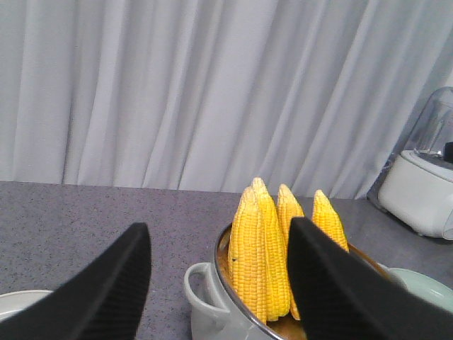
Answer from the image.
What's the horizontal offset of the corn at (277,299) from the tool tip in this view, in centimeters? Right by 7.7 cm
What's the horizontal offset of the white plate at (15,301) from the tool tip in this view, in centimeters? Left by 23.9 cm
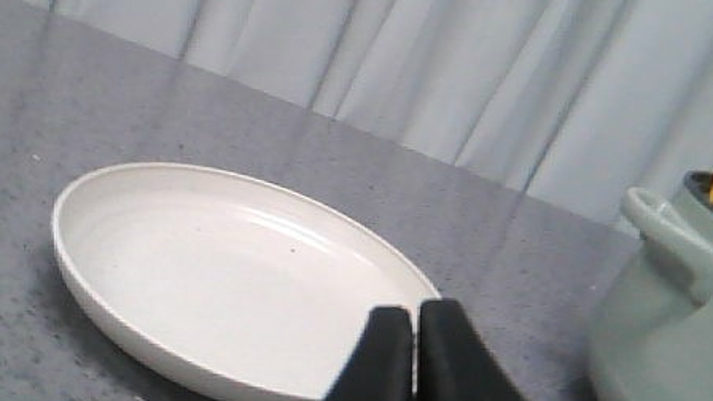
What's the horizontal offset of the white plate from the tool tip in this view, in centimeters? Left by 9.0 cm
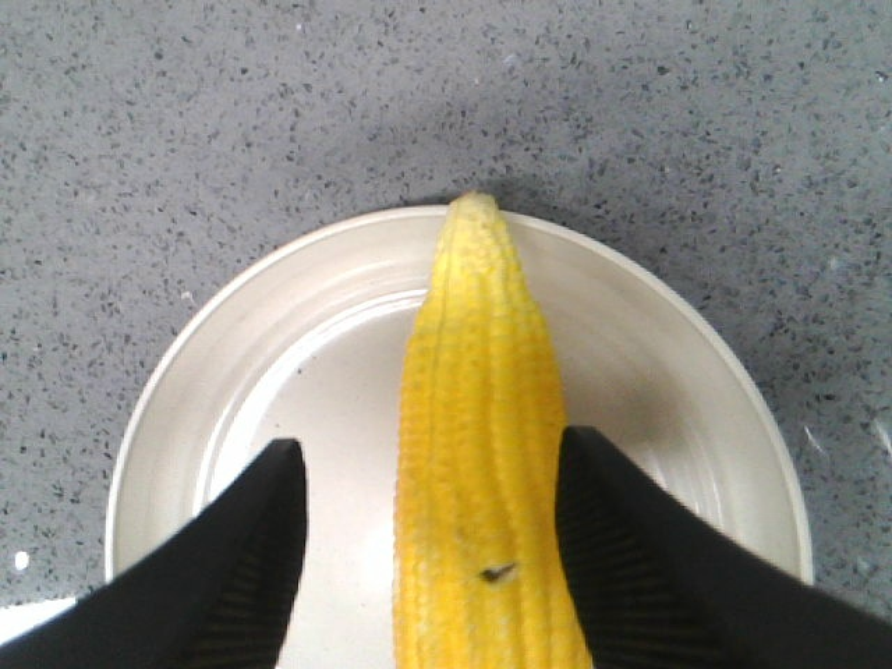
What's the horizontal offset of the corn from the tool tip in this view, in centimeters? Right by 1.3 cm
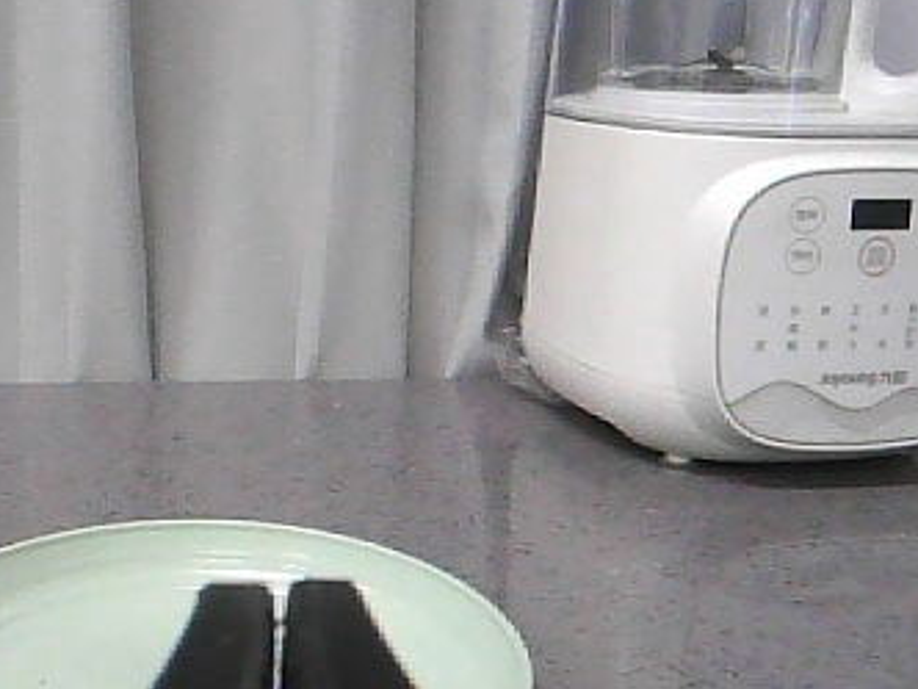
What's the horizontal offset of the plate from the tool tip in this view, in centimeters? Left by 8.8 cm
